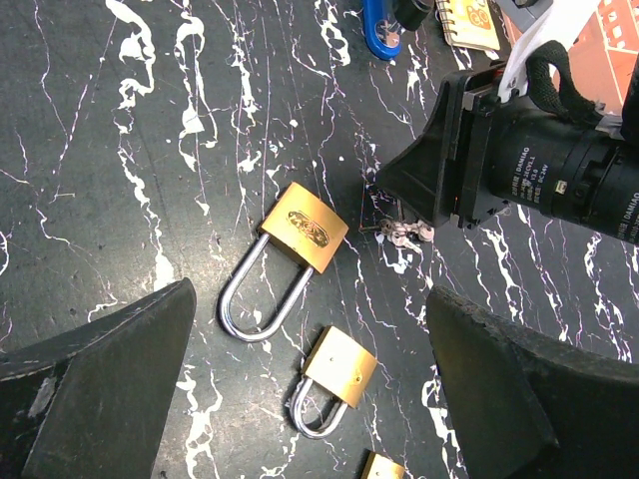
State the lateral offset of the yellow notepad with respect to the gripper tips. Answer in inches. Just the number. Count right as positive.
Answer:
+6.6
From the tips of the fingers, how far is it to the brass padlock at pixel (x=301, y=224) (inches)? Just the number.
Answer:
5.3
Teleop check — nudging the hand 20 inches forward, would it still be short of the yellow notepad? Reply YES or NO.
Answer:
NO
